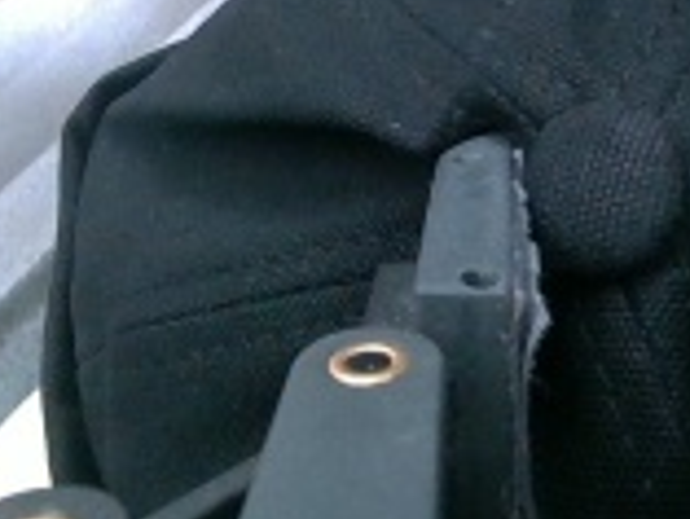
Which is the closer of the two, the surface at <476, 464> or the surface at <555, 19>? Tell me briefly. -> The surface at <476, 464> is nearer the lens.
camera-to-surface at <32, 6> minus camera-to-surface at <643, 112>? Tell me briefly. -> The surface at <32, 6> is farther by 195.2 cm.
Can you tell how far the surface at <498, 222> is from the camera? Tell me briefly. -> 8.9 cm or so.
